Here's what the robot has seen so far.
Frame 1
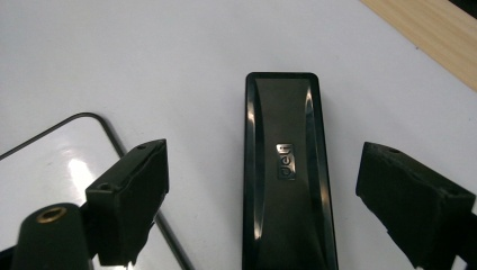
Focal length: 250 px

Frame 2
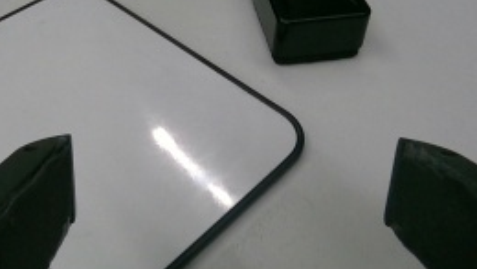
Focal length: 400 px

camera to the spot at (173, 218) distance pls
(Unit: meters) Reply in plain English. About 0.160 meters from the camera.
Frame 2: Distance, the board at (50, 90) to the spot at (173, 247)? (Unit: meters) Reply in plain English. Just about 0.114 meters.
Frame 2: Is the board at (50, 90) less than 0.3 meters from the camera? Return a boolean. True
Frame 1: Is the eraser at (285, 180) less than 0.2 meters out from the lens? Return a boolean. True
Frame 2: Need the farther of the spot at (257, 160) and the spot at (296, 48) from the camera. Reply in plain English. The spot at (296, 48) is farther.
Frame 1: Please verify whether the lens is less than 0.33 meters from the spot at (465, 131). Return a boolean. True
